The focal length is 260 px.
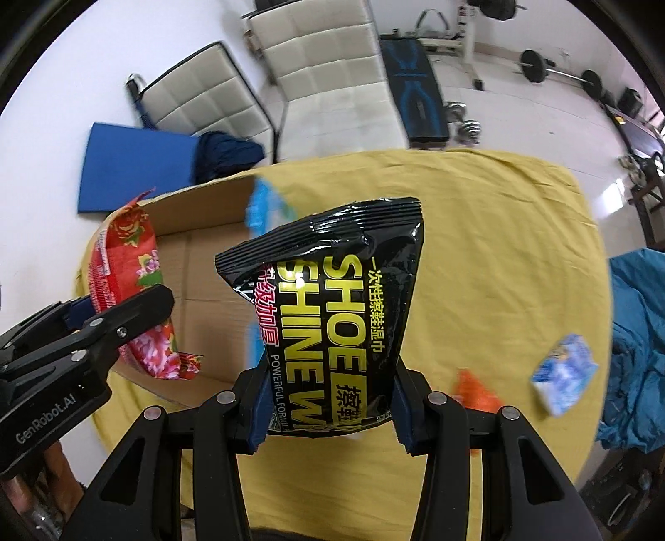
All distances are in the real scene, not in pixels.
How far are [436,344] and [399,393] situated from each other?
0.733 ft

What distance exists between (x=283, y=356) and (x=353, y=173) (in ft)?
0.988

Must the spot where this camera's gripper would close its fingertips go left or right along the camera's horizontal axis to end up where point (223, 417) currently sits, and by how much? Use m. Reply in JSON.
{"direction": "left", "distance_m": 0.033}

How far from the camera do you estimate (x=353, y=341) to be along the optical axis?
0.303 ft

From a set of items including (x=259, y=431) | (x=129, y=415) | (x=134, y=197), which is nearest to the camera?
(x=259, y=431)

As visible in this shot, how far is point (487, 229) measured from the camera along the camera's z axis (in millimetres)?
280

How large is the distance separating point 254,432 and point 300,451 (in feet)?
0.939

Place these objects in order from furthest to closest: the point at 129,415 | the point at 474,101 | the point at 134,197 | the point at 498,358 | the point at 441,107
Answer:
the point at 474,101 > the point at 441,107 > the point at 134,197 > the point at 129,415 > the point at 498,358

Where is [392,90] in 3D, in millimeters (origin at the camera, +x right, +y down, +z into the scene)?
(327, -989, 1017)

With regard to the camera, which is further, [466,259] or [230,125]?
[230,125]

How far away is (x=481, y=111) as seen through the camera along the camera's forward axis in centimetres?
103.3

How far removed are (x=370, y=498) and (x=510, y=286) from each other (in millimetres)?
336

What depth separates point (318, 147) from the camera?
719 mm

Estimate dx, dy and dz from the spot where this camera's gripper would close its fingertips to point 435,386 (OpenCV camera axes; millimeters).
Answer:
(126, 87, 140)

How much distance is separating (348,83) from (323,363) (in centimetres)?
99.8

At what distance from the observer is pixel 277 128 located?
0.797 m

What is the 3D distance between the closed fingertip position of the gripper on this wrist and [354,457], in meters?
0.239

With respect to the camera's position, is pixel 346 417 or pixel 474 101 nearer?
pixel 346 417

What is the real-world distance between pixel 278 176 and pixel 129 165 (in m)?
0.600

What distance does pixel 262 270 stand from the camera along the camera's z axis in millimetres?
94

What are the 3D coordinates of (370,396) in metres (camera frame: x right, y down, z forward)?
(0.017, 0.046, 0.095)

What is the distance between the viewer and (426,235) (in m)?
0.302

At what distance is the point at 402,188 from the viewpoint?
31.5 centimetres

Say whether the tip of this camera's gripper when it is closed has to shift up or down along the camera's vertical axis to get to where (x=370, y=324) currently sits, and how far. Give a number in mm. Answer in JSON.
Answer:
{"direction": "up", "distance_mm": 21}

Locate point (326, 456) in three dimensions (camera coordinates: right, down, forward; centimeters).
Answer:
(-0.2, 22.7, 28.0)

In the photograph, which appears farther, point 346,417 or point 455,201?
point 455,201

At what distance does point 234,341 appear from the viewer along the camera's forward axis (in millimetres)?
334
